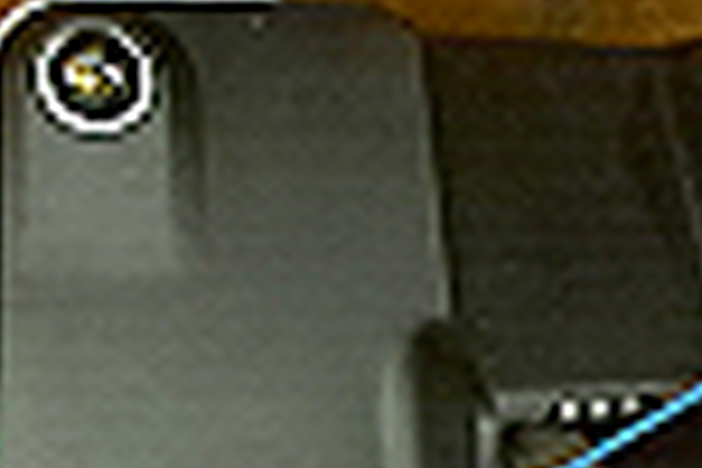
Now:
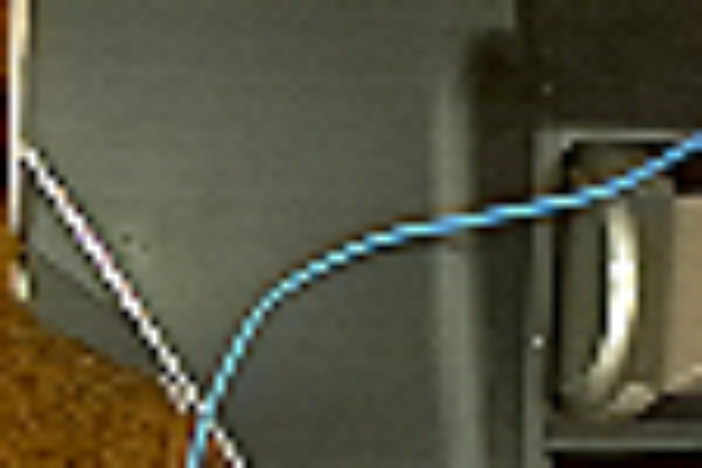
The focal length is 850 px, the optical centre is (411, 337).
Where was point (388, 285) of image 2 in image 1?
out of view
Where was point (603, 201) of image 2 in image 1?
out of view
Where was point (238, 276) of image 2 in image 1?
out of view
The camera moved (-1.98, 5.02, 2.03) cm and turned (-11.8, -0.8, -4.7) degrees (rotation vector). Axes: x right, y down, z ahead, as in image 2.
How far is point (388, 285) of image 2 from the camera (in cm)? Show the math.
In image 1: out of view, so can't triangulate
Depth ≈ 41.1 cm
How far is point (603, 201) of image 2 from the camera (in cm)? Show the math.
In image 1: out of view, so can't triangulate
Depth ≈ 34.5 cm
